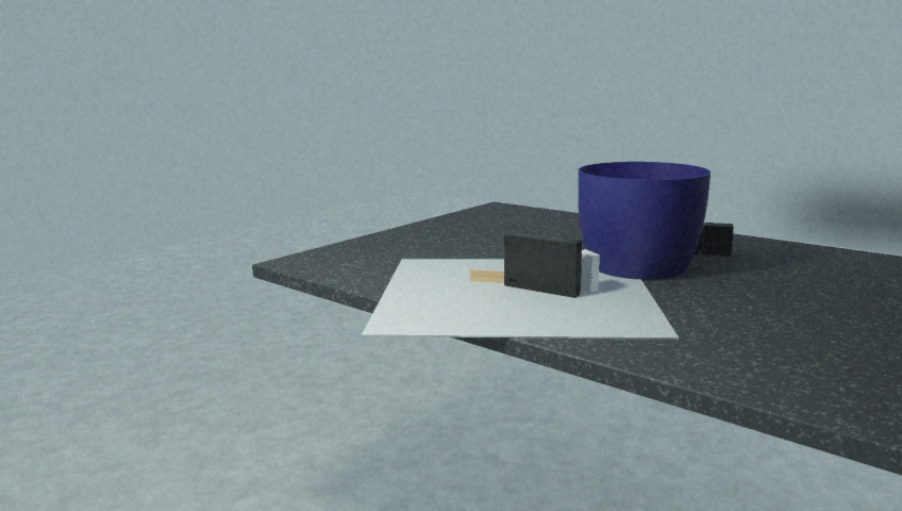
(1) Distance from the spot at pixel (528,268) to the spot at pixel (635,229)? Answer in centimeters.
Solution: 19.4
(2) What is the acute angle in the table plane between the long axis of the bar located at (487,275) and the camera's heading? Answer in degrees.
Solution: 75
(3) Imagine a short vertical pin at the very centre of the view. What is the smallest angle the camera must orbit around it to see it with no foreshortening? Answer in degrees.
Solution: 15
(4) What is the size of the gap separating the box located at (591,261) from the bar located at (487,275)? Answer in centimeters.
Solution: 12.2
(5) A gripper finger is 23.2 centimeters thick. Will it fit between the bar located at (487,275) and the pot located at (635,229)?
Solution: No
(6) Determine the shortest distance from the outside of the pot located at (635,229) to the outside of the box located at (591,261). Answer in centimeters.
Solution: 5.6
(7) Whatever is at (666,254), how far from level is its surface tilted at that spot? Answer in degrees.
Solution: 75
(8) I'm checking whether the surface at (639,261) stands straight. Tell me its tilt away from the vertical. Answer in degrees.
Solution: 16
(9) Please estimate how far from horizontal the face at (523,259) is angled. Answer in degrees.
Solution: 90
